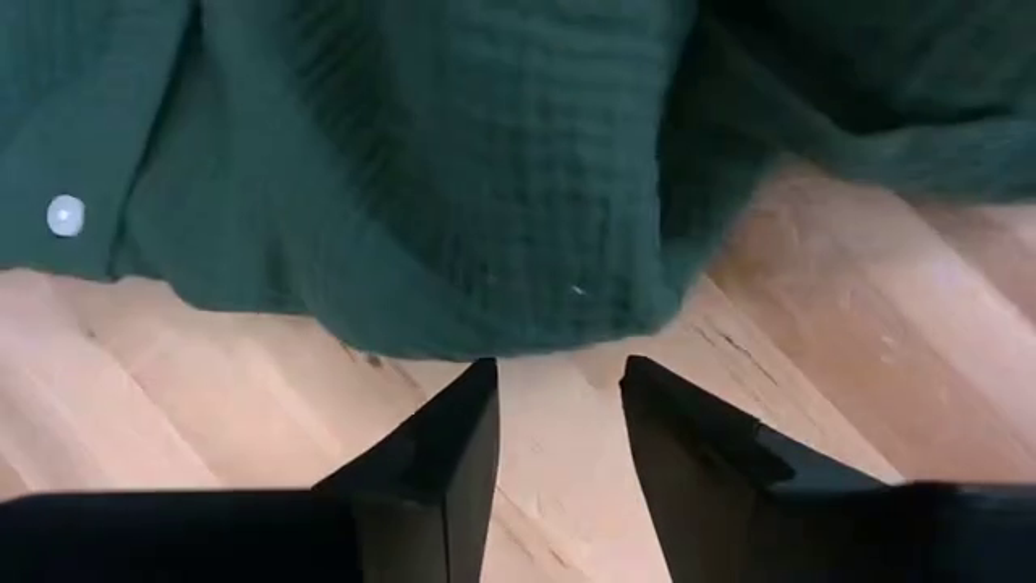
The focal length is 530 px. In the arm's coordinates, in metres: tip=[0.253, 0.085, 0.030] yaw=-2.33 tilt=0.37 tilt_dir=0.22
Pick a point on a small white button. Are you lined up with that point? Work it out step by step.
Small white button: at (67, 211)
Where the gripper would land: (599, 337)
Error right in the image: about -0.174 m
Error up in the image: about 0.035 m
Image right, in the arm's axes = (cos(yaw), sin(yaw)) = (cos(-2.33), sin(-2.33)) = (-0.688, -0.725)
Image up, in the arm's axes = (-sin(yaw), cos(yaw)) = (0.725, -0.688)
Move = error right * image right + error up * image up = -0.174 * (-0.688, -0.725) + 0.035 * (0.725, -0.688) = (0.145, 0.102) m
Goal = tip + move = (0.253, 0.085) + (0.145, 0.102) = (0.398, 0.187) m
Length of the move = sqrt(0.145^2 + 0.102^2) = 0.177 m
Lined up (within 0.02 m)? 0.177 >= 0.02, so no
